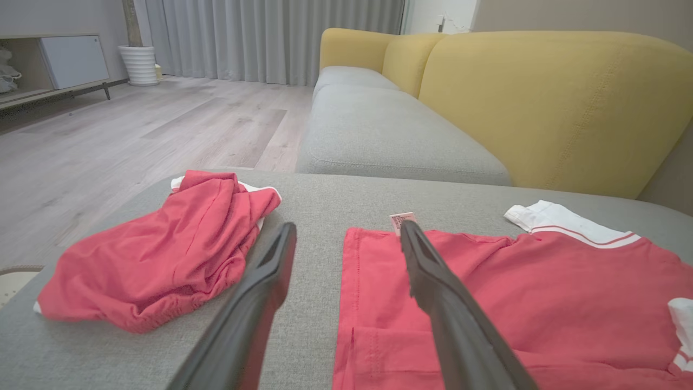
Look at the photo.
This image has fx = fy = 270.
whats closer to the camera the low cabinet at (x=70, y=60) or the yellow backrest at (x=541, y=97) The yellow backrest
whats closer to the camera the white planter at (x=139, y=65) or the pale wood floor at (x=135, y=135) The pale wood floor
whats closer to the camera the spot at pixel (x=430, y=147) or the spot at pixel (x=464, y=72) The spot at pixel (x=430, y=147)
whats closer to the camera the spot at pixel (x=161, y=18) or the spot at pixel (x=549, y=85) The spot at pixel (x=549, y=85)
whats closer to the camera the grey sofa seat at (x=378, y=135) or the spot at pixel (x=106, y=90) The grey sofa seat at (x=378, y=135)
